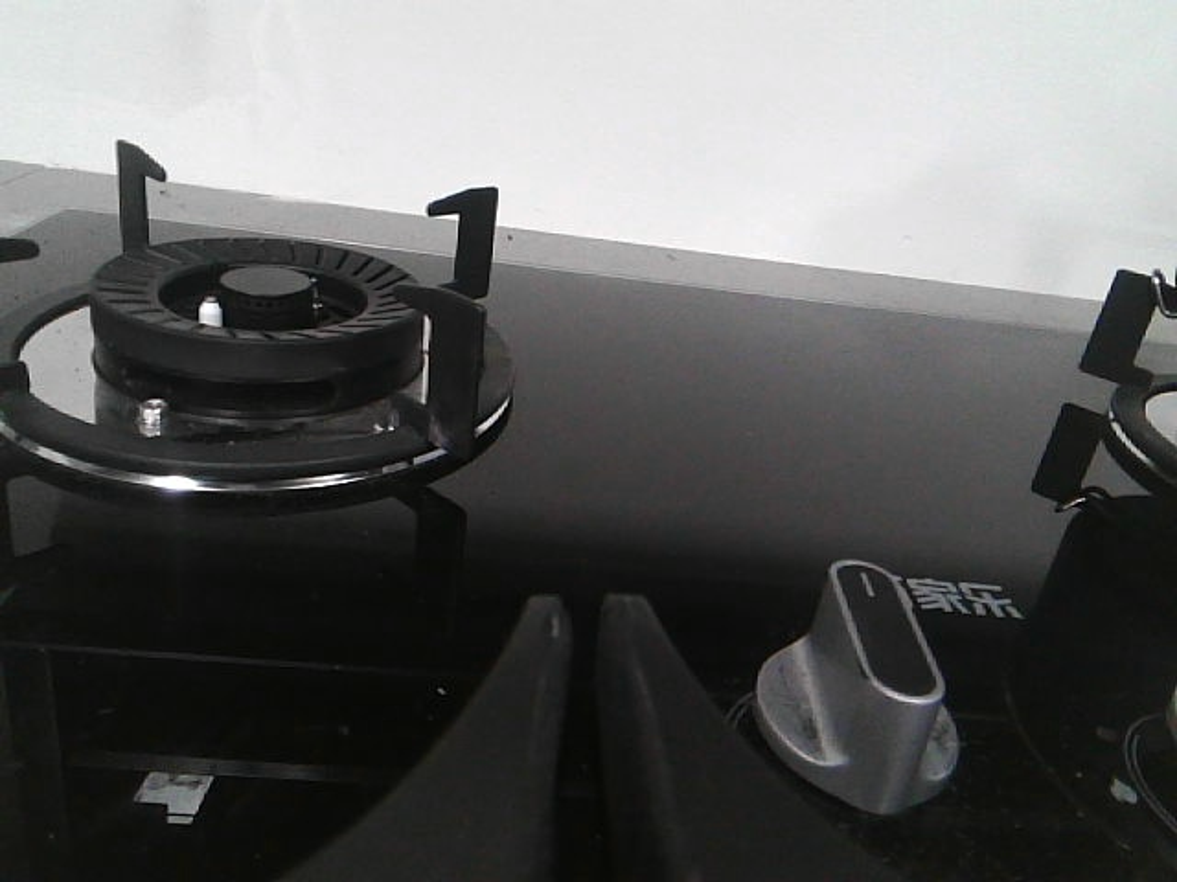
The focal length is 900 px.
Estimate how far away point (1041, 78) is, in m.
0.55
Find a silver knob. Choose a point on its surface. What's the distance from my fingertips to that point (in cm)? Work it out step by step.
Where the fingertips would meet: pixel (586, 662), depth ≈ 11.6 cm
Silver knob: pixel (852, 715), depth ≈ 17.9 cm
Ahead = object depth − fingertip depth = 17.9 − 11.6 = 6.3 cm
Right of the fingertips ≈ 5.2 cm
Down from the fingertips ≈ 2.8 cm
Straight-line distance = √(ahead² + right² + down²) = √(6.3² + 5.2² + 2.8²) = 8.6 cm
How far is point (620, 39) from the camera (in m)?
0.54
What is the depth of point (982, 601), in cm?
26.5
